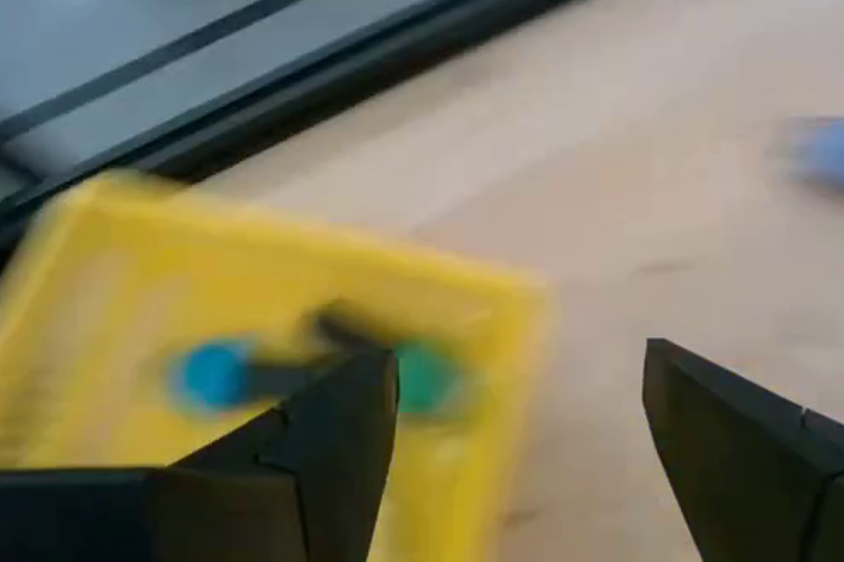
If the hand keeps moving straight where it points, how far until the fingertips are level with the small yellow bin at x=155, y=270?
A: 5.9 in B: 9.4 in C: 3.7 in D: 14.9 in
Answer: C
Which way, and how far, should the hand shift sideways to be centered on the small yellow bin at x=155, y=270?
A: right 5.0 in B: left 5.0 in
Answer: B
